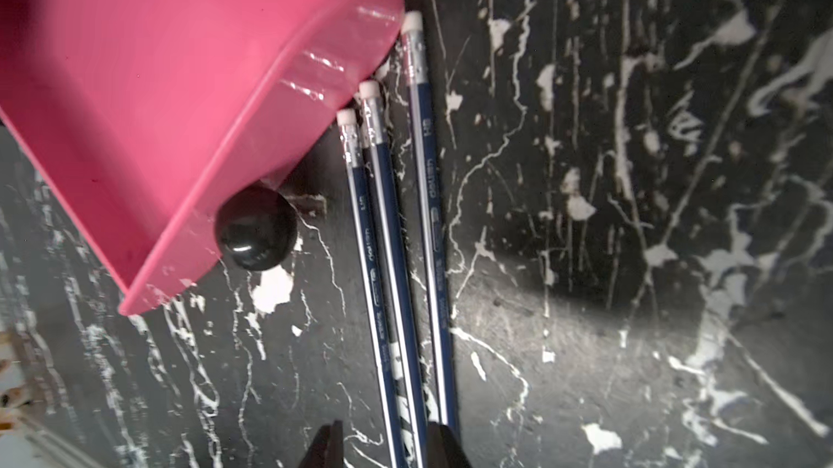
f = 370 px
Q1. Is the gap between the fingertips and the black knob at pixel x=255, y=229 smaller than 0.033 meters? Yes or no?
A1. No

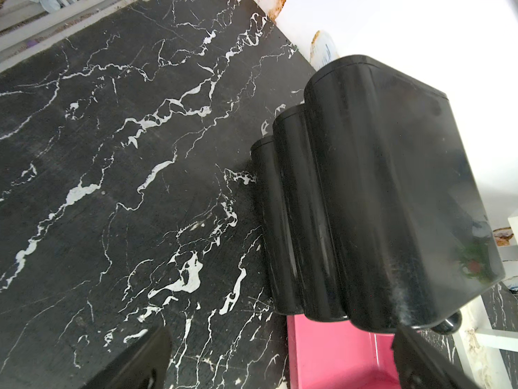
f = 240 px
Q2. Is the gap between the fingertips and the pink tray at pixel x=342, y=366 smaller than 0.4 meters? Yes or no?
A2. Yes

